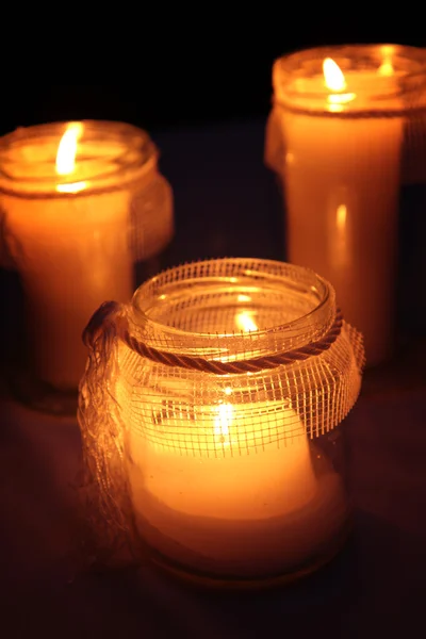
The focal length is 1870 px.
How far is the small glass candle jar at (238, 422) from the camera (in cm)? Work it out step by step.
Endpoints: (220, 258), (220, 585)
Real size ≈ 10.8 cm
Size in pixels = 585 − 258 = 327 px
Distance = focal length × real size ÷ size in pixels = 1870 × 10.8 ÷ 327 = 61.8 cm
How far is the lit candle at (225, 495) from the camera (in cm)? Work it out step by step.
Endpoints: (131, 502), (347, 503)
Real size ≈ 7.1 cm
Size in pixels = √((347 − 131)² + (503 − 502)²) = 216 px
Distance = focal length × real size ÷ size in pixels = 1870 × 7.1 ÷ 216 = 61.5 cm
